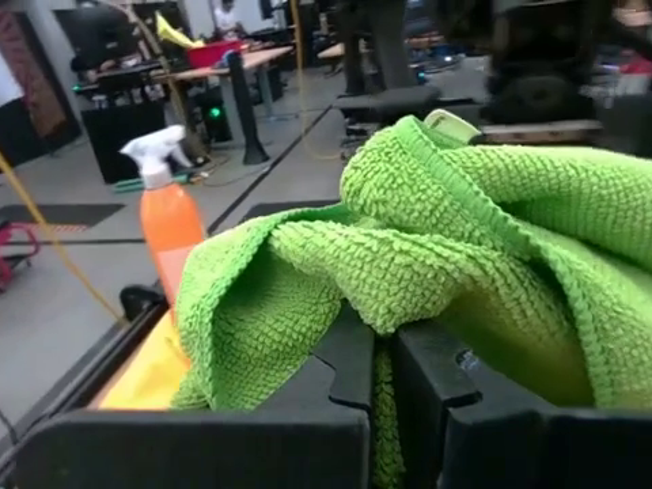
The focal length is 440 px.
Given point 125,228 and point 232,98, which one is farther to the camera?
point 232,98

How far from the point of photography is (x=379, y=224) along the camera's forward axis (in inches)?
4.06

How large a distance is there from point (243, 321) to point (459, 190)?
5.8 cm

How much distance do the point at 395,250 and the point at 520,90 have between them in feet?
0.715

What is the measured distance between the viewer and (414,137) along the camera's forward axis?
0.103 metres

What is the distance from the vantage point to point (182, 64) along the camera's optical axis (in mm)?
4667

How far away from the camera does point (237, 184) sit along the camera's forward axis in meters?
3.869

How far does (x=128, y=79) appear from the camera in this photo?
13.396 feet

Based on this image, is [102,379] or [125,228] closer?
[102,379]

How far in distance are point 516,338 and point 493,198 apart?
0.107 feet

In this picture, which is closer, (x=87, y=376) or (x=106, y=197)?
(x=87, y=376)

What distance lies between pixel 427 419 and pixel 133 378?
0.493m

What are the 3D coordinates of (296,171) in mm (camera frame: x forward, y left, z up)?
(3927, 257, 644)

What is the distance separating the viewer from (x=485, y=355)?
10.0 cm

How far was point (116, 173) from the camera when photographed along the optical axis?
436.0cm

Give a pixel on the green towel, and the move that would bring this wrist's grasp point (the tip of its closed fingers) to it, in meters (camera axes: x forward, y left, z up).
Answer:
(372, 311), offset (-0.020, 0.003, 0.006)

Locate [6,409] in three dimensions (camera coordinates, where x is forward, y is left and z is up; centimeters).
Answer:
(183.8, 133.4, -68.9)

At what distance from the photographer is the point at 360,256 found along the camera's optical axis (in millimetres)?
90
